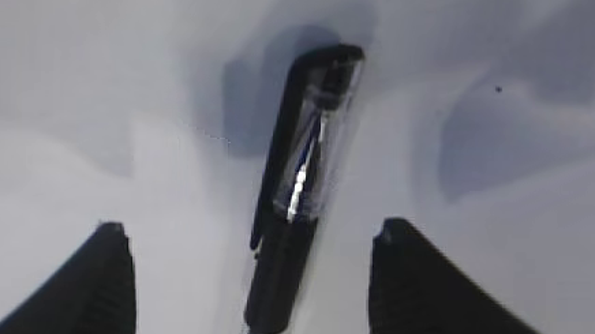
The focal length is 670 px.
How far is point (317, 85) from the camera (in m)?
0.126
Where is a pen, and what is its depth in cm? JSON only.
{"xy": [325, 74], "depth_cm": 12.4}
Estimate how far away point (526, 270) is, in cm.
14.0
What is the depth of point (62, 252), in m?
0.162
